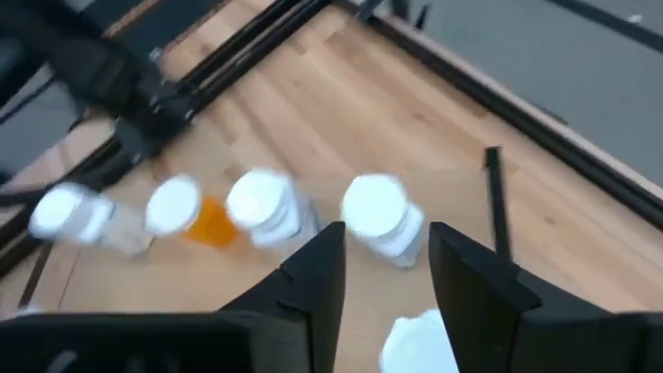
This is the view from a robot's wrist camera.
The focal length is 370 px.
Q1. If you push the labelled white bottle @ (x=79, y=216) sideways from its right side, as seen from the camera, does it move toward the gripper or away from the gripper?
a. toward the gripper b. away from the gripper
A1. b

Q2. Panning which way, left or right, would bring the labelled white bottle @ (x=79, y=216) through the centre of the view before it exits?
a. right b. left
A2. b

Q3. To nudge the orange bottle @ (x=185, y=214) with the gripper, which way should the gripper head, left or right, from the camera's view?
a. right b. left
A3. b

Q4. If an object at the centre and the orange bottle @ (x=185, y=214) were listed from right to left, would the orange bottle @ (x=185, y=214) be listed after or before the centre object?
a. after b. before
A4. a

